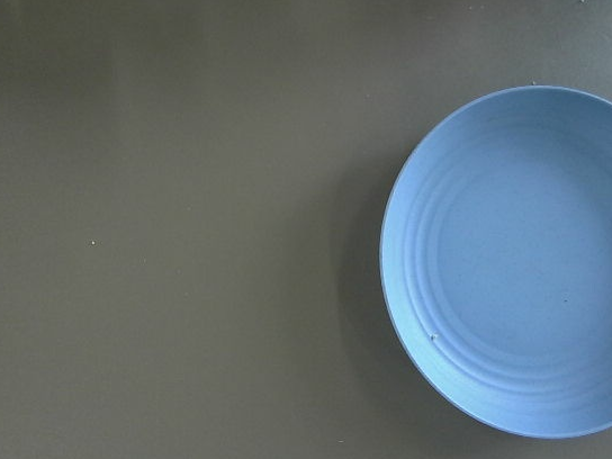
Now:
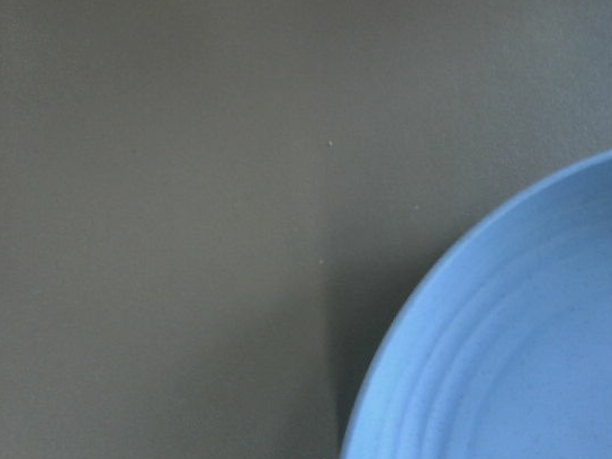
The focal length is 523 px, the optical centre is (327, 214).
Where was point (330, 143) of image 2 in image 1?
[367, 96]
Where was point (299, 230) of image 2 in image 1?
[354, 137]
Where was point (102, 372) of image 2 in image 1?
[264, 204]
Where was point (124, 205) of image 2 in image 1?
[271, 125]
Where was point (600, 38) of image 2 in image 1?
[496, 45]
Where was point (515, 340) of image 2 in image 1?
[459, 187]
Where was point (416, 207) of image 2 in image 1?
[410, 126]
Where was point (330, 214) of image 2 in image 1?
[369, 129]
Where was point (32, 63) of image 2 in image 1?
[224, 58]
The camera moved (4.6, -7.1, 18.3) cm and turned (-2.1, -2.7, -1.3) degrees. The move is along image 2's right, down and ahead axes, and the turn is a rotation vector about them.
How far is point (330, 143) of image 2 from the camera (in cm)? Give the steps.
Match in image 1: (367, 96)
Lens distortion: small
With the camera's turn undone = (367, 96) rotated by (2.1, 2.7, 1.3) degrees = (395, 76)
Disparity in y = 76 - 143 = -67 px
Pixels from centre = 76 - 214 = -138 px
Depth = (focal length * move down - pixels from centre * move ahead) / disparity = (523 * (-7.1) - (-138) * 18.3) / (-67) = (-3713.3 - (-2525.4)) / (-67) = -1187.9 / (-67) = 17.7 cm
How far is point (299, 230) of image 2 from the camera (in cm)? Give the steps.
Match in image 1: (354, 137)
Lens distortion: small
With the camera's turn undone = (354, 137) rotated by (2.1, 2.7, 1.3) degrees = (381, 118)
Disparity in y = 118 - 230 = -112 px
Pixels from centre = 118 - 214 = -96 px
Depth = (focal length * move down - pixels from centre * move ahead) / disparity = (523 * (-7.1) - (-96) * 18.3) / (-112) = (-3713.3 - (-1756.8)) / (-112) = -1956.5 / (-112) = 17.5 cm
